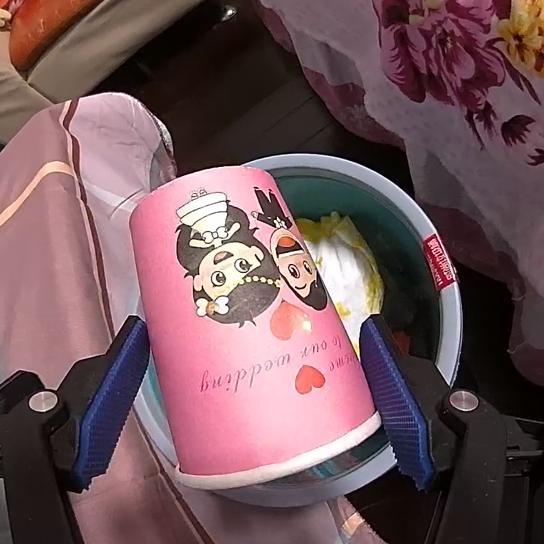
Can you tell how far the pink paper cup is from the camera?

~9.4cm

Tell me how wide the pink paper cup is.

~5.2cm

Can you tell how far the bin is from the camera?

~19.4cm

